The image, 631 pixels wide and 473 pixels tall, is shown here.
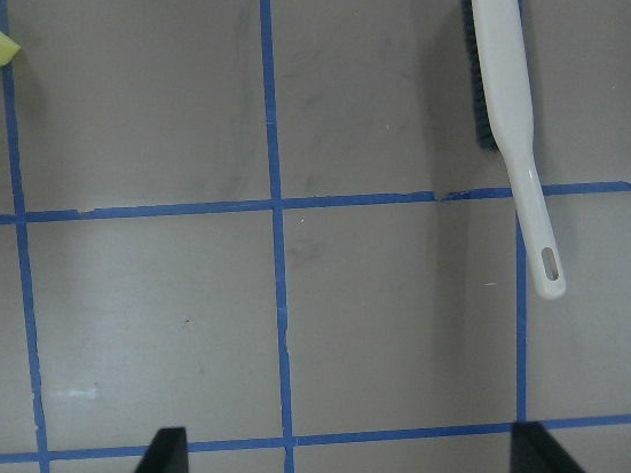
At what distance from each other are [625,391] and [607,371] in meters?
0.029

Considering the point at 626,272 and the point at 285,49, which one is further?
the point at 626,272

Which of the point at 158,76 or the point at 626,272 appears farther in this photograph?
the point at 626,272

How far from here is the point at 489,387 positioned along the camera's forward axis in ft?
1.761

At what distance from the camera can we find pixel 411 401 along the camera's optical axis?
1.754 ft

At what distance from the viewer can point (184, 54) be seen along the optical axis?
1.628 feet

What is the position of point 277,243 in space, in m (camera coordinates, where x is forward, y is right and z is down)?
(0.516, -0.037, 0.007)

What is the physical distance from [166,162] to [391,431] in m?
0.348

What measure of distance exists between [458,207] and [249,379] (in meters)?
0.268

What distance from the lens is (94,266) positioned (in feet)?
1.673

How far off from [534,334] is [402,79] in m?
0.286

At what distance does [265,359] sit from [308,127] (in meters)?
0.231

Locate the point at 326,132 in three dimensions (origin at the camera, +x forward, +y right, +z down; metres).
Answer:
(0.508, 0.011, -0.100)

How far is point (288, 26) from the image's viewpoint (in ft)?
1.633

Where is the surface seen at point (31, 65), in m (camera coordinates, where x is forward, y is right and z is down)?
(0.492, -0.265, -0.159)

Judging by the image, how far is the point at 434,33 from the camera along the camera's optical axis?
504 millimetres

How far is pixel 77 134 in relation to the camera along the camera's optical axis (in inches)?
19.63

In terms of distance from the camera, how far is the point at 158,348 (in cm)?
51.9

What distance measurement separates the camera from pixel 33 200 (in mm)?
502

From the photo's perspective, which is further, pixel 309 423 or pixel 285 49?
pixel 309 423

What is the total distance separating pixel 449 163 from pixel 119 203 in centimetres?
32.0
